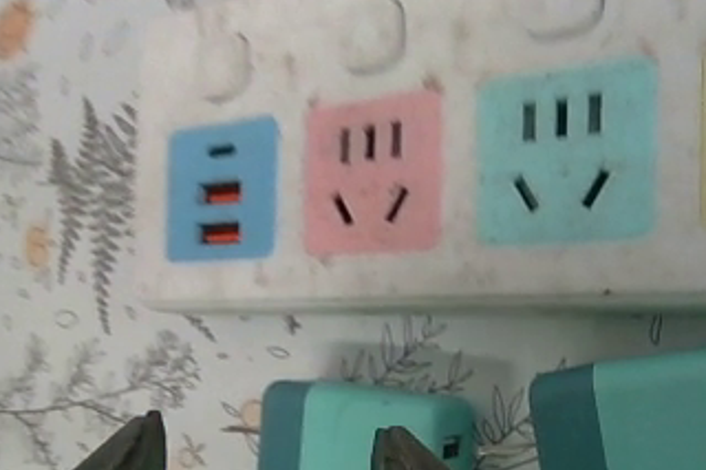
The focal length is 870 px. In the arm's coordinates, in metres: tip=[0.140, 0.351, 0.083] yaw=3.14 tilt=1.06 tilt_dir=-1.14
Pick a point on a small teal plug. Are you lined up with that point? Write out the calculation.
Small teal plug: at (354, 466)
Spot straight below the gripper: (456, 424)
Offset right in the picture ≈ -0.012 m
Offset up in the picture ≈ -0.008 m
Picture right, in the arm's axes = (cos(yaw), sin(yaw)) = (cos(3.14), sin(3.14)) = (-1.000, 0.002)
Picture up, in the arm's axes = (-sin(yaw), cos(yaw)) = (-0.002, -1.000)
Move = offset right × picture right + offset up × picture up = -0.012 × (-1.000, 0.002) + (-0.008) × (-0.002, -1.000) = (0.012, 0.008) m
Goal = tip + move = (0.140, 0.351) + (0.012, 0.008) = (0.152, 0.359) m
Length of the move = √(0.012² + 0.008²) = 0.014 m
Lined up (within 0.02 m)? 0.014 < 0.02, so yes
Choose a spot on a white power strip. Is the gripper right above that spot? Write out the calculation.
White power strip: at (561, 140)
Spot straight below the gripper: (456, 424)
Offset right in the picture ≈ 0.036 m
Offset up in the picture ≈ 0.057 m
Picture right, in the arm's axes = (cos(yaw), sin(yaw)) = (cos(3.14), sin(3.14)) = (-1.000, 0.002)
Picture up, in the arm's axes = (-sin(yaw), cos(yaw)) = (-0.002, -1.000)
Move = offset right × picture right + offset up × picture up = 0.036 × (-1.000, 0.002) + 0.057 × (-0.002, -1.000) = (-0.036, -0.057) m
Goal = tip + move = (0.140, 0.351) + (-0.036, -0.057) = (0.104, 0.294) m
Length of the move = √((-0.036)² + (-0.057)²) = 0.067 m
Lined up (within 0.02 m)? 0.067 ≥ 0.02, so no
